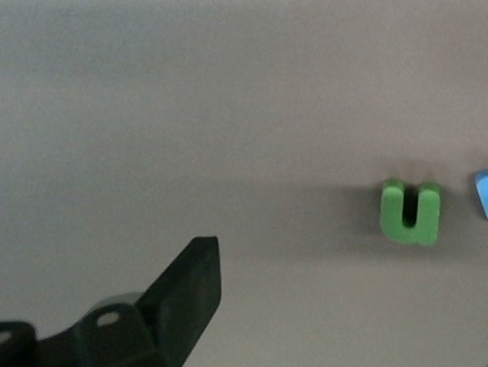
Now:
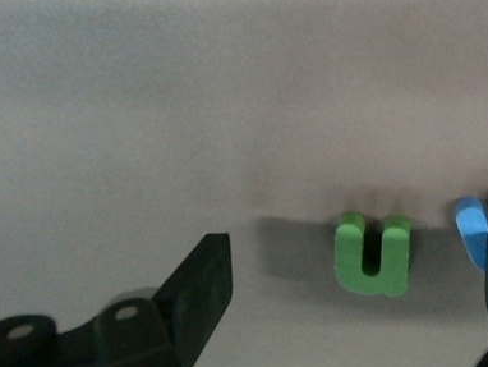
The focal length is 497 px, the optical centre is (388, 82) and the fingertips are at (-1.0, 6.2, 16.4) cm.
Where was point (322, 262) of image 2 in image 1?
[368, 219]
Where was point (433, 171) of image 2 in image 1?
[458, 148]
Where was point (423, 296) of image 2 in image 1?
[448, 246]
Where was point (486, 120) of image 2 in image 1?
out of view
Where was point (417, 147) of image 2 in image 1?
[447, 129]
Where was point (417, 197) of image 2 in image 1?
[445, 168]
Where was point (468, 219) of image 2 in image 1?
[486, 185]
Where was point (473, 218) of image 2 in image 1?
out of view
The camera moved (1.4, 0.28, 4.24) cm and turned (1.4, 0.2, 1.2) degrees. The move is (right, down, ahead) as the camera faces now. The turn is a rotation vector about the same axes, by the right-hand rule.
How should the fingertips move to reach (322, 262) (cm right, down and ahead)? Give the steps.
In image 1: (368, 219)
Lens distortion: small
With the camera's turn undone = (368, 219) rotated by (-1.4, -0.2, -1.2) degrees = (369, 233)
Parallax in x = 369 - 322 = 47 px
Pixels from centre = 369 - 388 = -19 px
Depth = (focal length * move right - pixels from centre * move ahead) / parallax = (497 * 1.4 - (-19) * 4.24) / 47 = (695.8 - (-80.56)) / 47 = 776.36 / 47 = 16.5 cm
Right of the camera = (x - centre x) * depth / focal length = (322 - 388) * 16.5 / 497 = -2.2 cm
Down from the camera = (y - centre y) * depth / focal length = (262 - 82) * 16.5 / 497 = 6.0 cm
Offset = (right, down, depth) - fingertips = (-2.2, 6.0, 16.5) - (-1.0, 6.2, 16.4) = (-1.2, -0.2, 0.1) cm
Between the fingers? yes
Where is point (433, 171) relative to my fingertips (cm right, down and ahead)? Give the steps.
In image 1: (458, 148)
Lens distortion: small
With the camera's turn undone = (458, 148) rotated by (-1.4, -0.2, -1.2) degrees = (458, 159)
Parallax in x = 458 - 433 = 25 px
Pixels from centre = 458 - 388 = 70 px
Depth = (focal length * move right - pixels from centre * move ahead) / parallax = (497 * 1.4 - 70 * 4.24) / 25 = (695.8 - 296.8) / 25 = 399 / 25 = 16.0 cm
Right of the camera = (x - centre x) * depth / focal length = (433 - 388) * 16.0 / 497 = 1.4 cm
Down from the camera = (y - centre y) * depth / focal length = (171 - 82) * 16.0 / 497 = 2.9 cm
Offset = (right, down, depth) - fingertips = (1.4, 2.9, 16.0) - (-1.0, 6.2, 16.4) = (2.4, -3.3, -0.4) cm
Between the fingers? no
